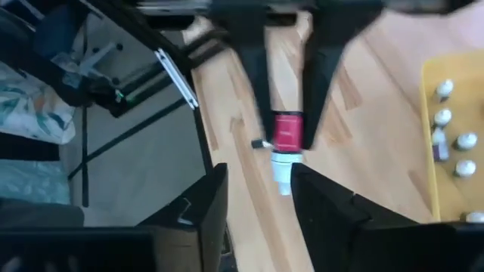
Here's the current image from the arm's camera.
to reach the vial at (287, 136) do the jaws go right? Write 1 for yes and 0 for no. 1
After a 1 centimetre push forward along its pointing axis, is the end effector still shy of the vial at (287, 136)? Write 1 for yes and 0 for no. 1
